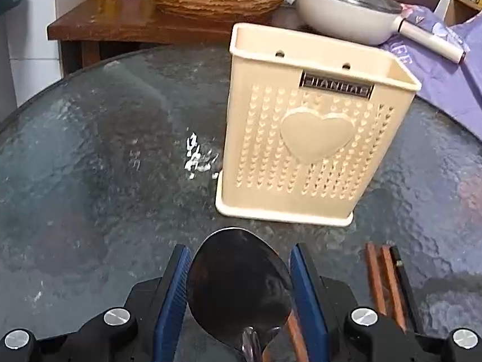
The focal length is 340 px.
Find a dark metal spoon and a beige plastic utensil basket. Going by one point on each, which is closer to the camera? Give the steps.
Dark metal spoon: at (238, 281), depth ≈ 11.5 cm
Beige plastic utensil basket: at (316, 109), depth ≈ 24.0 cm
Compare the depths: 11.5 < 24.0
Closer: dark metal spoon
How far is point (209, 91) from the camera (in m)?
0.499
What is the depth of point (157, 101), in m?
0.456
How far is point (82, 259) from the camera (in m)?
0.253
